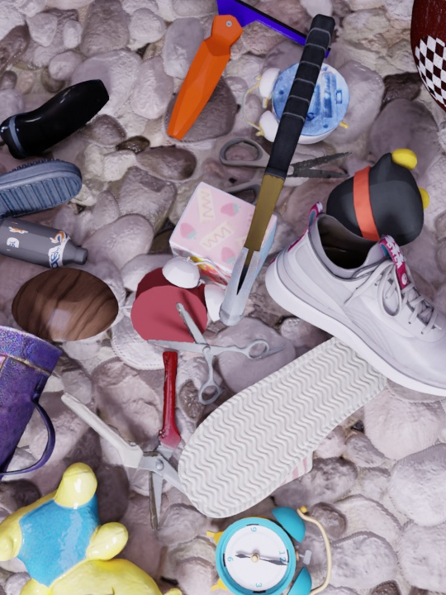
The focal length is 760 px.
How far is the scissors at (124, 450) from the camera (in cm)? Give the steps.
Edges: (172, 351), (154, 529)
True size across the view: about 19.7 cm
Size in the image = sqrt((172 - 154)^2 + (529 - 351)^2) = 179 px
Distance from the camera = focal length * true size / size in the image = 760 * 19.7 / 179 = 83.6 cm
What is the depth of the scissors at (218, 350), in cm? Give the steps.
Edges: (148, 340), (279, 349)
True size across the view: about 14.4 cm
Size in the image = sqrt((279 - 148)^2 + (349 - 340)^2) = 131 px
Distance from the camera = focal length * true size / size in the image = 760 * 14.4 / 131 = 83.5 cm
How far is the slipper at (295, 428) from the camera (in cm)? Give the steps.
Edges: (193, 505), (352, 349)
True size across the view: about 24.2 cm
Size in the image = sqrt((352 - 193)^2 + (505 - 349)^2) = 223 px
Distance from the camera = focal length * true size / size in the image = 760 * 24.2 / 223 = 82.5 cm
